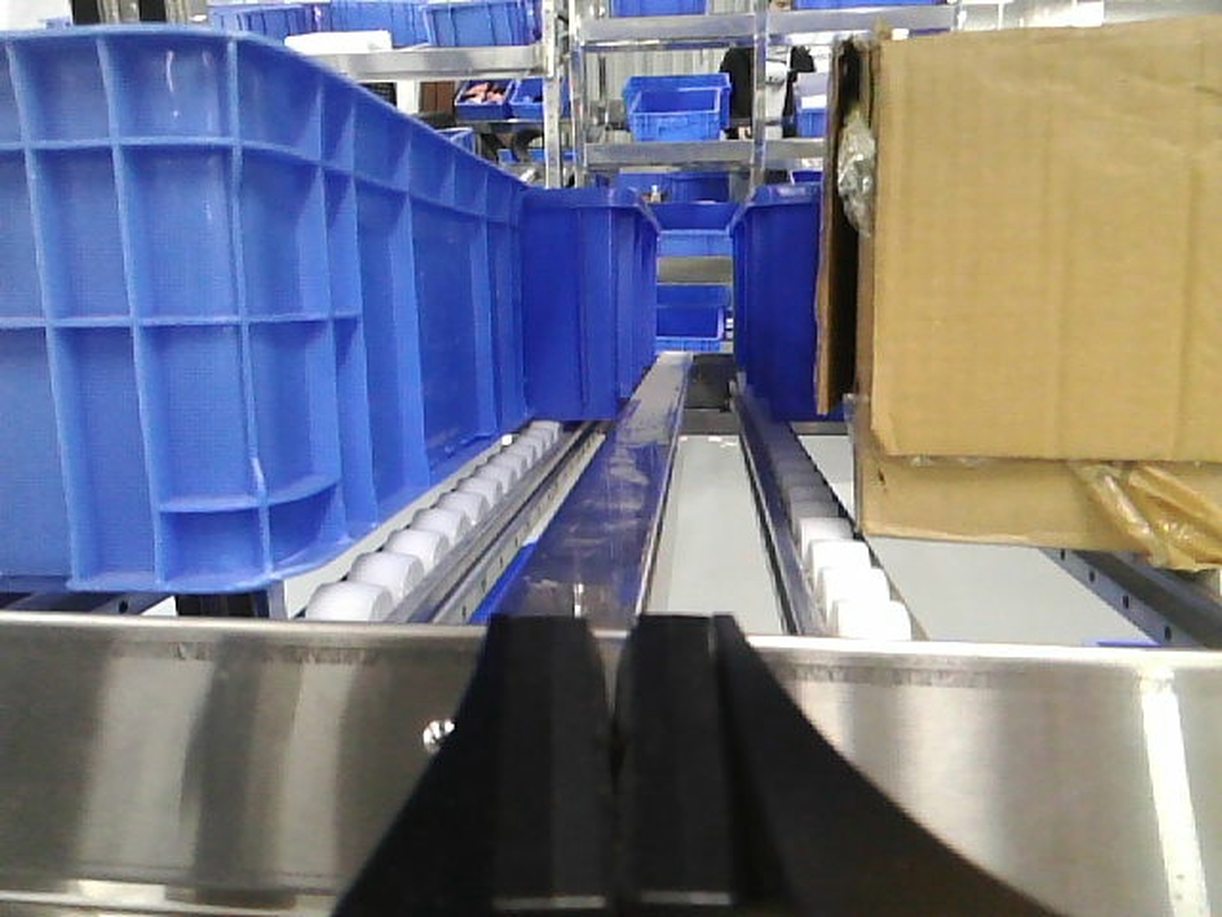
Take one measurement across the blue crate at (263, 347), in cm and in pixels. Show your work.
Real size ~ 15.9 cm
Edge pixels: (263, 41), (263, 585)
Apparent size = 585 - 41 = 544 px
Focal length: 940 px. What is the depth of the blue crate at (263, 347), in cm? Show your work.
Distance from the camera = focal length * real size / apparent size = 940 * 15.9 / 544 = 27.5 cm
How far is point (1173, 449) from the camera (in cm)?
34.2
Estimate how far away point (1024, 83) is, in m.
0.339
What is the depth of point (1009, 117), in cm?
34.2
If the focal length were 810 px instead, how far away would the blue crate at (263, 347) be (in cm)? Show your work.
Distance from the camera = focal length * real size / apparent size = 810 * 15.9 / 544 = 23.7 cm
